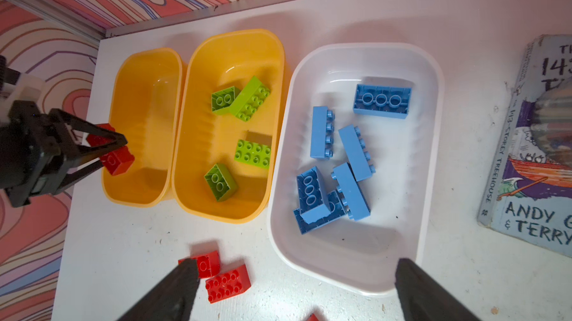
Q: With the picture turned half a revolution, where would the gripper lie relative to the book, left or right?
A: right
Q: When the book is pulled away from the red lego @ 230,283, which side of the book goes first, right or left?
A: right
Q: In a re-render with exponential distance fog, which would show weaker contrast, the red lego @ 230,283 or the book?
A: the red lego
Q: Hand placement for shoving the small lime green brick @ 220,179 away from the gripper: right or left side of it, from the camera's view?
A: right
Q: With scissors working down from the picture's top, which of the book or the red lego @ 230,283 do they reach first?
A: the book
